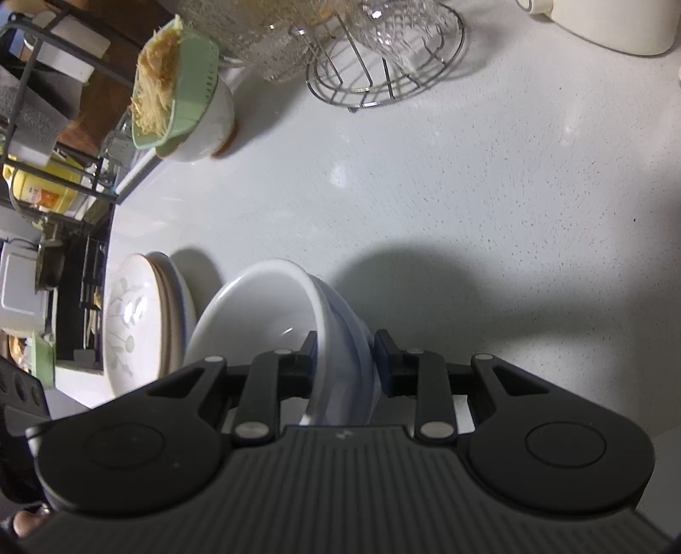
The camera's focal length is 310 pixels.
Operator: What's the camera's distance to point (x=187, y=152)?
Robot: 29.5 centimeters.
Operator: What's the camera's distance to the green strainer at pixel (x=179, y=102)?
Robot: 23.2 centimeters.
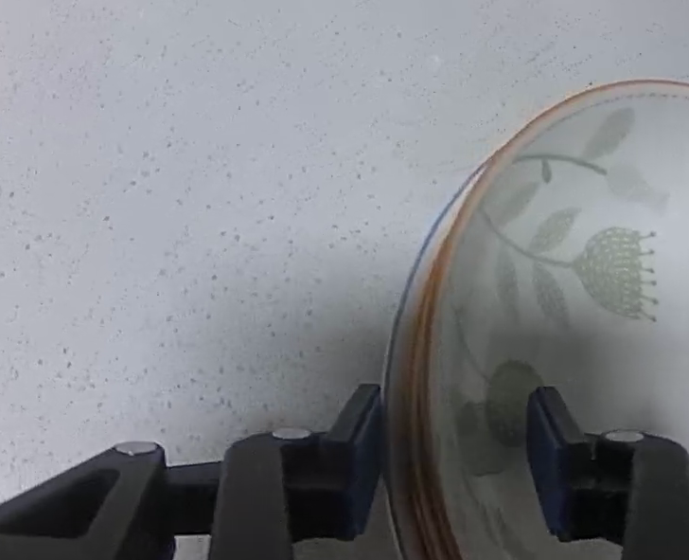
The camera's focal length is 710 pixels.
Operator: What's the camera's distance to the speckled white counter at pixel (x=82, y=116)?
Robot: 19.3 centimeters.
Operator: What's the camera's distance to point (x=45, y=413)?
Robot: 16.8 centimeters.
